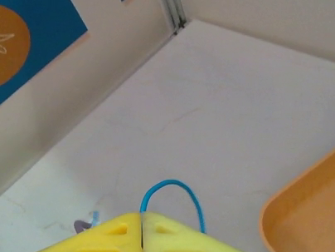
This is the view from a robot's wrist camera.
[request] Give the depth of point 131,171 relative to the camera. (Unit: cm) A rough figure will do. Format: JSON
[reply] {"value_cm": 61}
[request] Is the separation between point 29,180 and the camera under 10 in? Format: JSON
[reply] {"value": false}
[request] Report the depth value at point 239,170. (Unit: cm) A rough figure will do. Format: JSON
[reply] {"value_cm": 55}
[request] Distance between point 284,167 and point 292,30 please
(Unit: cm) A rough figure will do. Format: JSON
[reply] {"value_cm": 29}
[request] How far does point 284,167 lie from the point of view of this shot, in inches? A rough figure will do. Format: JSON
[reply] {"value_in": 21}
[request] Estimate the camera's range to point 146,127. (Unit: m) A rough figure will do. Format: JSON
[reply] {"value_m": 0.67}
